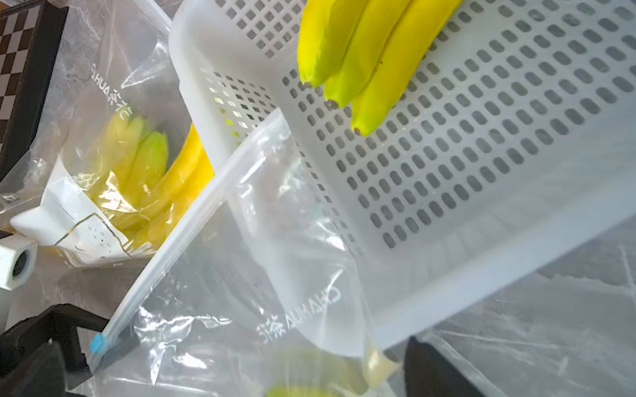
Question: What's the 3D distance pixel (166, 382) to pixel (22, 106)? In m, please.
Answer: 0.433 meters

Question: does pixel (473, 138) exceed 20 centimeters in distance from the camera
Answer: yes

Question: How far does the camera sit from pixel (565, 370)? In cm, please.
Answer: 26.7 centimeters

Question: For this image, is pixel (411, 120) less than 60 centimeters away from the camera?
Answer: yes

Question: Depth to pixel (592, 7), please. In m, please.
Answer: 0.278 meters

